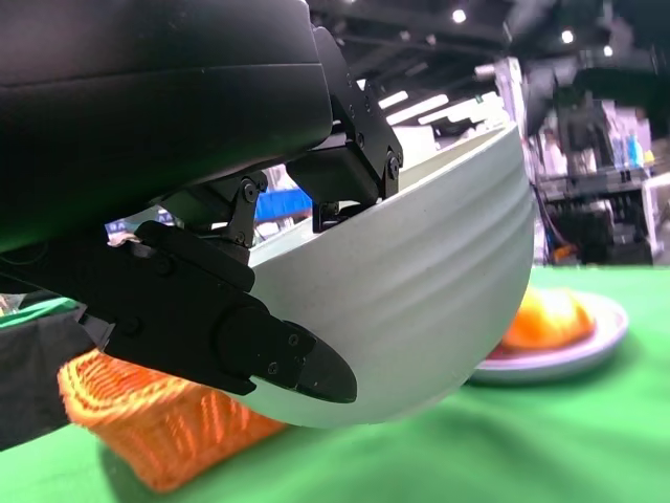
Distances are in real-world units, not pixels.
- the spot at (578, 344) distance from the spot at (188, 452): 36.4 cm
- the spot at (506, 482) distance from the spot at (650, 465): 8.2 cm
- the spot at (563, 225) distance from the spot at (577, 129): 74.4 cm
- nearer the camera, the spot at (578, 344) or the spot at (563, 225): The spot at (578, 344)
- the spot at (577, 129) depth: 286.1 cm
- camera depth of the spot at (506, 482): 24.6 cm
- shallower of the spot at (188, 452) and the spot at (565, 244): The spot at (188, 452)
